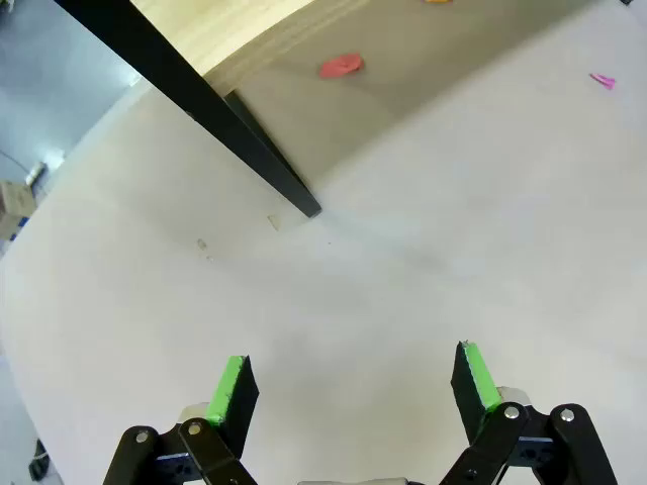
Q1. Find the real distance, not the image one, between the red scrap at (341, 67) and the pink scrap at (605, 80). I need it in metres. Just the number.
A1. 0.230

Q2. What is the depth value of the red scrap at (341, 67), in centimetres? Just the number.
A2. 26.3

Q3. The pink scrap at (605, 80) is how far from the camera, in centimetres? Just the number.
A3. 22.1

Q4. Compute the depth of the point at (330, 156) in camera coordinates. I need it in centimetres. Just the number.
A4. 25.6

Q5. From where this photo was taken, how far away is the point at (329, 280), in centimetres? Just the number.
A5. 24.5

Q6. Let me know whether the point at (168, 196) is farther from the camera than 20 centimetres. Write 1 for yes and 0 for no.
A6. 1

